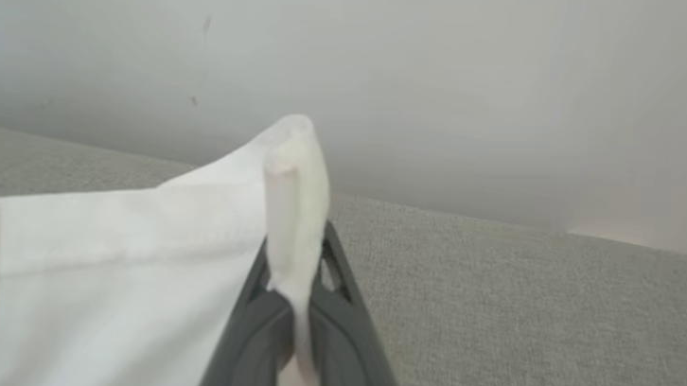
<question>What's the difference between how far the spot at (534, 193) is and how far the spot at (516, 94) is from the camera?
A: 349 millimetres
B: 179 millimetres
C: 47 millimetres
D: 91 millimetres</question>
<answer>D</answer>
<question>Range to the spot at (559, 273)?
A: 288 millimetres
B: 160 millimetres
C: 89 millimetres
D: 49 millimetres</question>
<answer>A</answer>
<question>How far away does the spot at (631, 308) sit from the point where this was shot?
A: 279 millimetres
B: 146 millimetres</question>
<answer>A</answer>
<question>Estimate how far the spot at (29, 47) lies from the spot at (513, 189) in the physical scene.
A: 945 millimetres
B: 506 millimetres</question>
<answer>B</answer>
